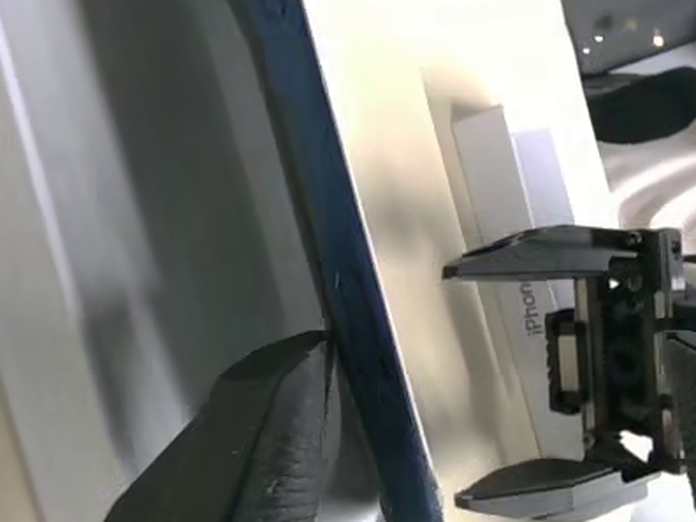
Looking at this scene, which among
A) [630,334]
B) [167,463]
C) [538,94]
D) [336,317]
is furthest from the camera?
[538,94]

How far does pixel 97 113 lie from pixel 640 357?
0.566 ft

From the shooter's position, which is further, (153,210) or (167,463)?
(153,210)

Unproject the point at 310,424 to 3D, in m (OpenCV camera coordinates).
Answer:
(-0.005, 0.023, 0.096)

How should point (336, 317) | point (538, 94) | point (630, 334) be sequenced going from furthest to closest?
point (538, 94), point (630, 334), point (336, 317)

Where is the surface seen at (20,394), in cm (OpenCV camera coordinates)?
(-5.3, 2.2, 11.8)

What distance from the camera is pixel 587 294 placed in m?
0.230

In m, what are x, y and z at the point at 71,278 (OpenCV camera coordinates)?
(-0.047, 0.003, 0.126)

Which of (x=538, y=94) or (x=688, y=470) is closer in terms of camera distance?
(x=688, y=470)

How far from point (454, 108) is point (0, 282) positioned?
273mm

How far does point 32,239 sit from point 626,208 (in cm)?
89.2

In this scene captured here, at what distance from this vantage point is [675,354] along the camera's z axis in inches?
3.79

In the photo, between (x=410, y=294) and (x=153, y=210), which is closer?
(x=153, y=210)

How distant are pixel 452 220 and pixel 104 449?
8.45 inches

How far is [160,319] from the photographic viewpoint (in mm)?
138

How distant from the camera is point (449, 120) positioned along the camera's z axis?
0.344 m

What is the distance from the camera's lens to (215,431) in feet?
0.246

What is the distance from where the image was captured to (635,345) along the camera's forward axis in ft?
0.712

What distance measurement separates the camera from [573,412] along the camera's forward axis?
0.235 m

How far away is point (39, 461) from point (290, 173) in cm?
6.3

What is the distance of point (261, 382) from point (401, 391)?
32 millimetres

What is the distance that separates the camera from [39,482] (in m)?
0.118

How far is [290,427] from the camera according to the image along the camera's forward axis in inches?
3.35
